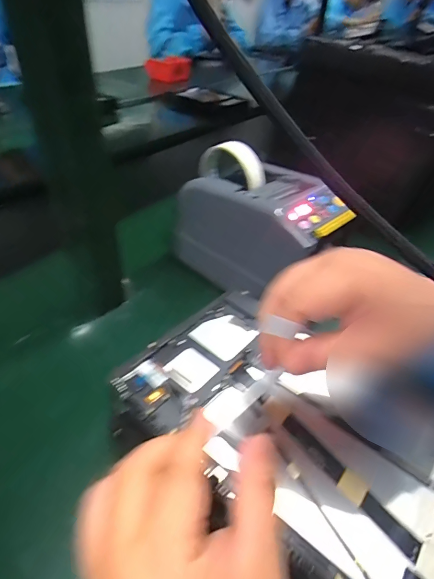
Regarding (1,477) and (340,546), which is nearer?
(340,546)

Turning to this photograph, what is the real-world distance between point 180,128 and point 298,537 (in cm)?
139.0

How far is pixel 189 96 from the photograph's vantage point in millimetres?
1305

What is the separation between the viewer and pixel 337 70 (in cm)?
54.7

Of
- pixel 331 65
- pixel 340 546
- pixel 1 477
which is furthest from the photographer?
pixel 331 65

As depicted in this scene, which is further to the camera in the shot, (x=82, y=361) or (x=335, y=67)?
(x=335, y=67)

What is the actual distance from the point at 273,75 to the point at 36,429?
2452 mm

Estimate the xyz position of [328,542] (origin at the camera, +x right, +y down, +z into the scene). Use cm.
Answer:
(5.8, 13.2, 19.0)

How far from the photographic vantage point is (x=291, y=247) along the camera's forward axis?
0.348 m

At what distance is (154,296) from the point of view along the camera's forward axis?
44.0 cm

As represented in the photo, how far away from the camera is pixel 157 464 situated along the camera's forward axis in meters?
0.163

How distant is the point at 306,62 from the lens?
582 millimetres

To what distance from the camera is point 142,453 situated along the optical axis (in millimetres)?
171

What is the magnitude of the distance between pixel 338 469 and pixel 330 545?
0.042 m

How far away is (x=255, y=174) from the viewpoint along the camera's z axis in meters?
0.408

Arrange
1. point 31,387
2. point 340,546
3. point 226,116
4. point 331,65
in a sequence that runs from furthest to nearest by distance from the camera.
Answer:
1. point 226,116
2. point 331,65
3. point 31,387
4. point 340,546

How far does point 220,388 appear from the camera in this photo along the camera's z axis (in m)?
0.257

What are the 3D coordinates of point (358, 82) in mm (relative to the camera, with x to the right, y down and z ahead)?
(210, -308, 540)

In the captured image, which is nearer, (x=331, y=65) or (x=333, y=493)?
(x=333, y=493)

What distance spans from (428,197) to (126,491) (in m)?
0.818

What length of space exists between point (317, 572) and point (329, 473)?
5.2 cm

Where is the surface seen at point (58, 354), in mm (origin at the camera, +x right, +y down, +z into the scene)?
(-163, 67, 376)

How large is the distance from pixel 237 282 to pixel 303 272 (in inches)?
8.79
